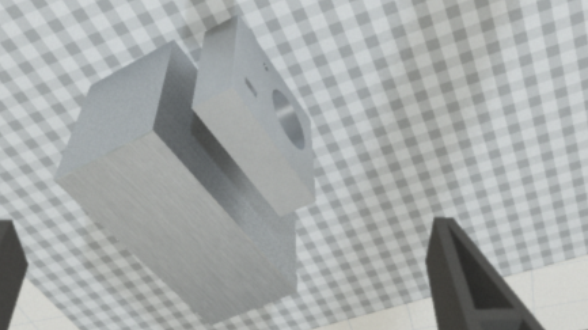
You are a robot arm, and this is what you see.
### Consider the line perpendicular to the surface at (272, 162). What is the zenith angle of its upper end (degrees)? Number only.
0

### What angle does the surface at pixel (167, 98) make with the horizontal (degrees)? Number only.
90

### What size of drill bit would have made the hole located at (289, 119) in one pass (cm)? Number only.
3.5

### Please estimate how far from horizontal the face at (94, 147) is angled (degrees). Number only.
90

